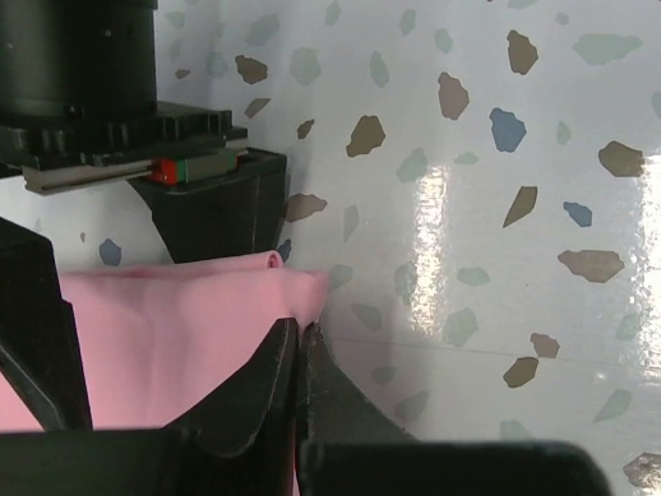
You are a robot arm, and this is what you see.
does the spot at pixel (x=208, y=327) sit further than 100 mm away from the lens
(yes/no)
yes
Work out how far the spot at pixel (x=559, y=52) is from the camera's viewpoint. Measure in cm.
~19.2 cm
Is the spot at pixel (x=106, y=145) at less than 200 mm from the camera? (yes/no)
yes
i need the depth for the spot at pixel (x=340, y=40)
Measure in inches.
~8.8 in
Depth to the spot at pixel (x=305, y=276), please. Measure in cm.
~15.1 cm
